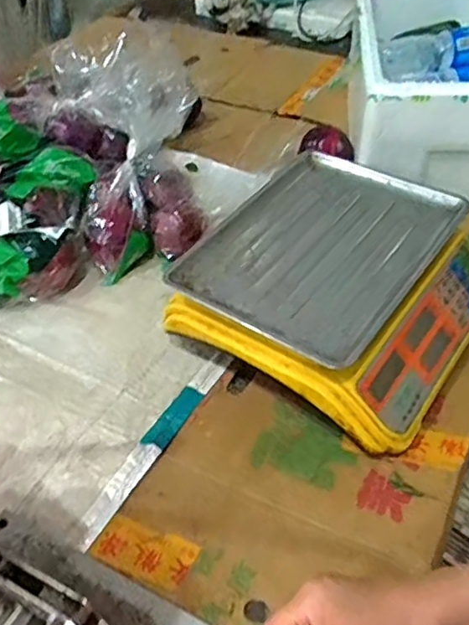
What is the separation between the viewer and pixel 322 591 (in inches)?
14.93

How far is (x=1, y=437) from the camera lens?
64.0 centimetres

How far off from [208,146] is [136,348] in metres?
0.452

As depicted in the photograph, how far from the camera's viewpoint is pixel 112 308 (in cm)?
78.8

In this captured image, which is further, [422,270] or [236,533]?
[422,270]

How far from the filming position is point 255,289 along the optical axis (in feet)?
2.103

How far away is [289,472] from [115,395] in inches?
8.90

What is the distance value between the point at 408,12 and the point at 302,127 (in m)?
0.232

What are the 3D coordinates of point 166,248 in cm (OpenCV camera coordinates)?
(-9.6, -8.9, 81.8)

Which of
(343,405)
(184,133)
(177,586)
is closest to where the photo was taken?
(177,586)

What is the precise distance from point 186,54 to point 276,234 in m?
0.648

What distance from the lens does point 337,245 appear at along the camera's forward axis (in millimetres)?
691

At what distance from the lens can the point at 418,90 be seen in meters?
0.749

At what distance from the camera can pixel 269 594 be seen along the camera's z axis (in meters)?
0.526

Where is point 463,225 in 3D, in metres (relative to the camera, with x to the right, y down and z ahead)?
(0.329, -0.123, 0.850)

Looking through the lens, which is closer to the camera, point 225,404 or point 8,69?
point 225,404

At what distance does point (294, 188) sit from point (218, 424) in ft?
1.050

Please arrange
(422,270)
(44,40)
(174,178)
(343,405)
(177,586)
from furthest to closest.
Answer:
(44,40)
(174,178)
(422,270)
(343,405)
(177,586)

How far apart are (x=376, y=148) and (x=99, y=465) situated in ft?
1.805

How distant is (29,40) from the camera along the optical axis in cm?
158.9

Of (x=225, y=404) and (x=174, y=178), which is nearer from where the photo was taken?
(x=225, y=404)

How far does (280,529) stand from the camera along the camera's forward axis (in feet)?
1.871

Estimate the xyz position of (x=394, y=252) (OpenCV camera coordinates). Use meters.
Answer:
(0.184, -0.068, 0.676)
